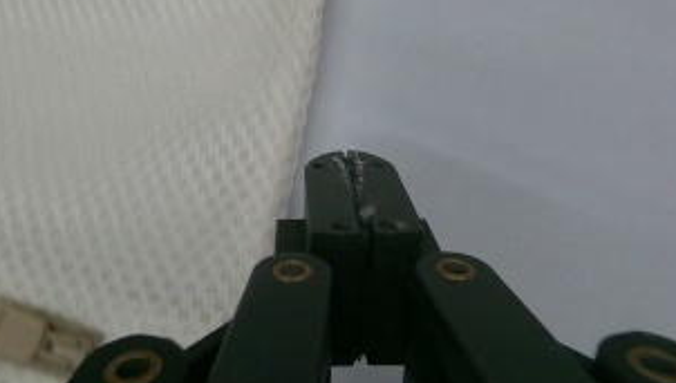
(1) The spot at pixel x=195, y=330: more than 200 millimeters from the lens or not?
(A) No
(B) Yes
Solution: (A) No
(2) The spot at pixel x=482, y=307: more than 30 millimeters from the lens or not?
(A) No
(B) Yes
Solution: (B) Yes
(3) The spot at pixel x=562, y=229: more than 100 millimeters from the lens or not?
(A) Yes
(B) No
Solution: (A) Yes
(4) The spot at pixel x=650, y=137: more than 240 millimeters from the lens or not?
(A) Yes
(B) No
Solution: (B) No
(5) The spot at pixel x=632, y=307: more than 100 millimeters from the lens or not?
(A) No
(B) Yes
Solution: (B) Yes
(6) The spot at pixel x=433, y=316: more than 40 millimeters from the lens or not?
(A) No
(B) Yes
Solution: (B) Yes
